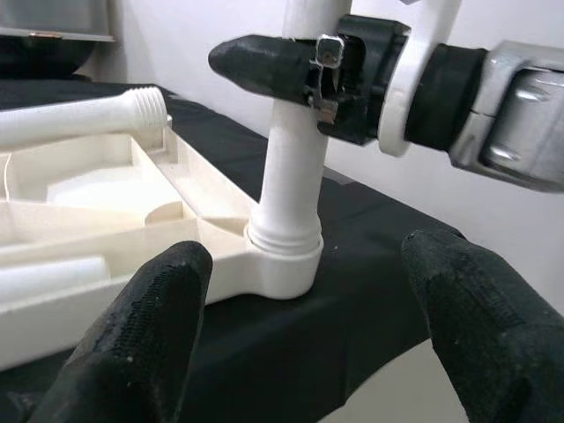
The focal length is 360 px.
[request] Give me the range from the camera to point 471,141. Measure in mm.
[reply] 152mm
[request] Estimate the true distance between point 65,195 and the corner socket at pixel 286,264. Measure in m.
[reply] 0.245m
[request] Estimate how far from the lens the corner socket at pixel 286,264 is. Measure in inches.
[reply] 9.6in
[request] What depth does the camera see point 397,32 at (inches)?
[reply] 6.4in
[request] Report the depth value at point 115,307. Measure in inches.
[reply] 2.7in
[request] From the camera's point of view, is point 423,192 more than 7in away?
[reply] Yes
